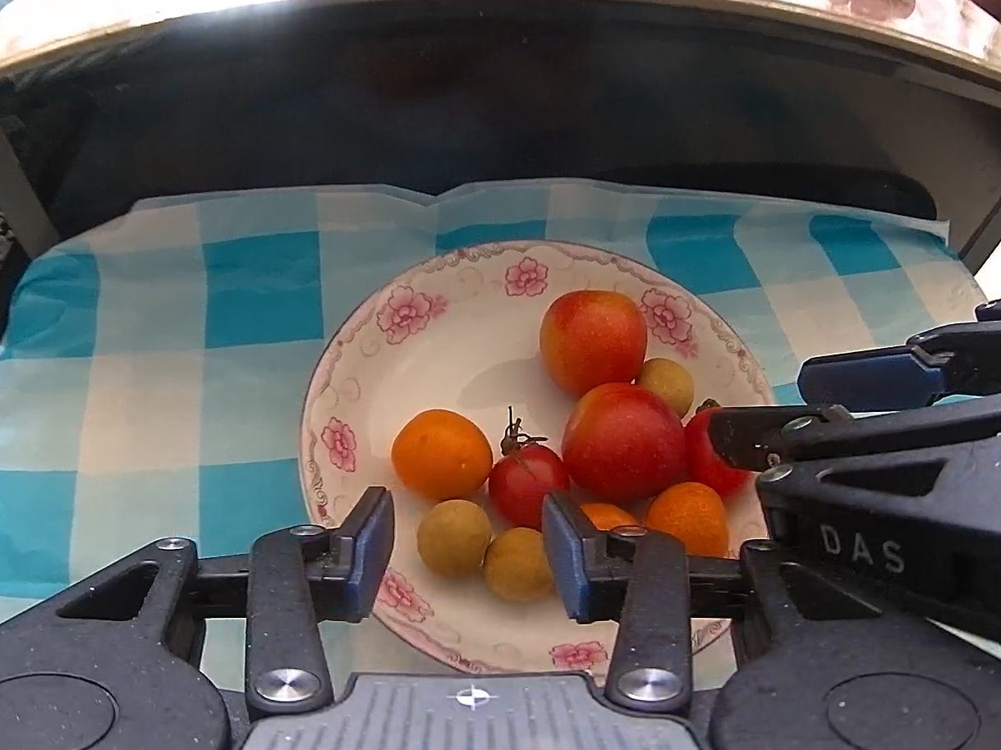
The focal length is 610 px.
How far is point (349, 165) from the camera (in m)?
0.261
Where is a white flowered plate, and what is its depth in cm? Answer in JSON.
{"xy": [448, 335], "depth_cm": 26.2}
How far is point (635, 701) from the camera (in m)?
0.059
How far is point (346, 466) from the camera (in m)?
0.218
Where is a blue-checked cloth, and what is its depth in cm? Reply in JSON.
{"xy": [161, 345], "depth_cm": 26.0}
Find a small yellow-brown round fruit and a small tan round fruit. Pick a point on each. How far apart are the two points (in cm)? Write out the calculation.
Small yellow-brown round fruit: at (453, 534), depth ≈ 19.9 cm
Small tan round fruit: at (668, 379), depth ≈ 23.5 cm
Difference across the image ≈ 9.8 cm
Depth difference = 23.5 - 19.9 = 3.6 cm
Straight-line distance = sqrt(difference across the image^2 + depth difference^2) = sqrt(9.8^2 + 3.6^2) = 10.4 cm
